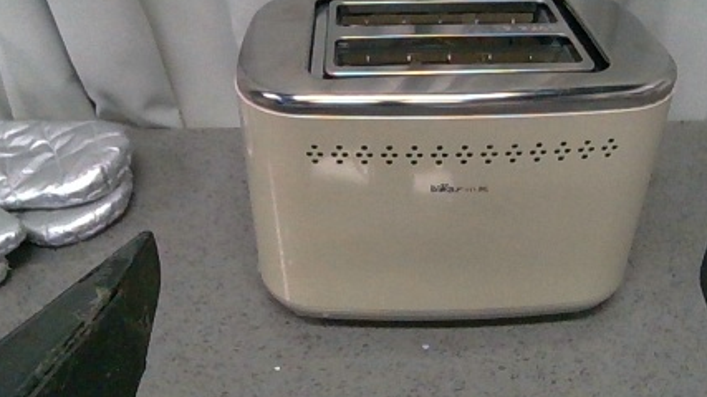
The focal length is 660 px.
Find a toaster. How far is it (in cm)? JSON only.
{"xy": [452, 143], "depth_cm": 34.7}
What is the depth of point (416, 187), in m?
0.36
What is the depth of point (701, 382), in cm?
39.9
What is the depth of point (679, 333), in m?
0.43
